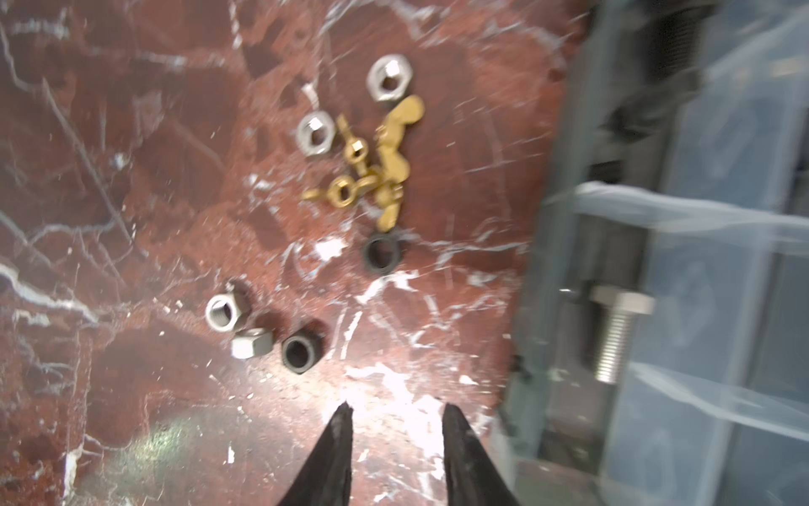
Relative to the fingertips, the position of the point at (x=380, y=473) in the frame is lower.
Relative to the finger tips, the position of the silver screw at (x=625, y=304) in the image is higher.
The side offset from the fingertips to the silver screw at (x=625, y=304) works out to 12 cm to the right.
